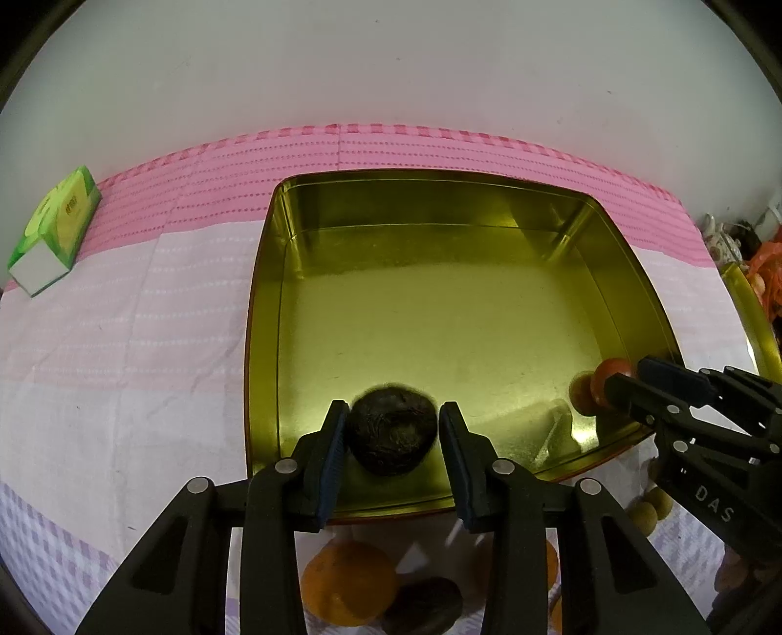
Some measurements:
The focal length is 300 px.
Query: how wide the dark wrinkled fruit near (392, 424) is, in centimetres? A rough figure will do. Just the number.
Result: 3
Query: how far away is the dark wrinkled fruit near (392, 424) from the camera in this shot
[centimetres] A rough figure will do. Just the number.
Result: 10
